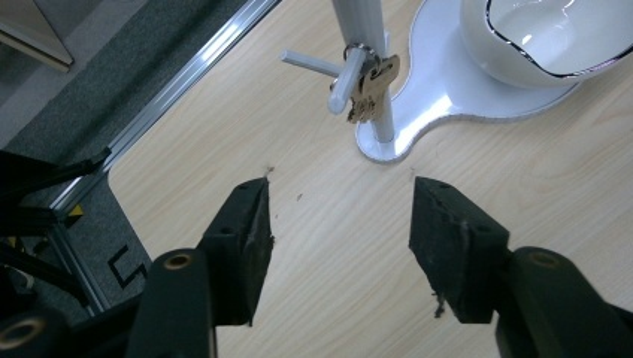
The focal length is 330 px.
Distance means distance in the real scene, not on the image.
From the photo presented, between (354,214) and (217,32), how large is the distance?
1.079 metres

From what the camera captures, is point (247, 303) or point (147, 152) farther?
point (147, 152)

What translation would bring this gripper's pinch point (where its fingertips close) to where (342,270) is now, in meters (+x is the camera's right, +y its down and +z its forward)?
(0.017, 0.085, 0.214)

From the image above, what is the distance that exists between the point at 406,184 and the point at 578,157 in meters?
0.154

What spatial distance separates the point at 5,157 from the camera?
0.992 m

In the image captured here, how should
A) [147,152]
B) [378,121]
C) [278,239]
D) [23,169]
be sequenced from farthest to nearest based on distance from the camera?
1. [23,169]
2. [147,152]
3. [278,239]
4. [378,121]

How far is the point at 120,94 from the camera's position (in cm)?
123.8

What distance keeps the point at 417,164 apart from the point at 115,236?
1161 millimetres

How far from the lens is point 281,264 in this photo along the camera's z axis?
13.57 inches

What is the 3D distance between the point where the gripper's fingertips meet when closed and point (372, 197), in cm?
22.5

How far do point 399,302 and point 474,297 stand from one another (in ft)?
0.844

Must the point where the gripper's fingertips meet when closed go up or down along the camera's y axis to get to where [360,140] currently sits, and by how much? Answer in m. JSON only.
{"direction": "up", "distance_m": 0.047}

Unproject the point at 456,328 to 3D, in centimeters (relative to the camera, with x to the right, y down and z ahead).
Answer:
(12.7, 13.7, 29.4)

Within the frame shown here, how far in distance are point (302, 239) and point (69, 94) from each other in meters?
1.436

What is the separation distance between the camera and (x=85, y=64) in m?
1.307

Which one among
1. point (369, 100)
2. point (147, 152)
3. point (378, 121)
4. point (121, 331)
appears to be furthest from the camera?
point (147, 152)

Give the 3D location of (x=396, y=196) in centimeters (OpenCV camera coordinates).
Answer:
(8.0, 1.7, 32.7)

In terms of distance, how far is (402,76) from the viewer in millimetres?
344

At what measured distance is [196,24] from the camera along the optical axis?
47.27 inches

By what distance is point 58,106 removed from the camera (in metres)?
1.306

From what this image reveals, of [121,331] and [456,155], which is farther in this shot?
[456,155]

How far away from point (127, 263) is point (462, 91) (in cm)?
117.4

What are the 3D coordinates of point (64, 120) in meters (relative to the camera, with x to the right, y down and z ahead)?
(-1.008, -0.238, 1.287)

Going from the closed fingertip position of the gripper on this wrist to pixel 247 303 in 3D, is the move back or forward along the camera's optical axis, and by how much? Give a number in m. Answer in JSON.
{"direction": "back", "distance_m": 0.040}

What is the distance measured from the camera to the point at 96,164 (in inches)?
46.60

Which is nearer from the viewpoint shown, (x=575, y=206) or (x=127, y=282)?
(x=575, y=206)

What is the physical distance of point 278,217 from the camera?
35.4cm
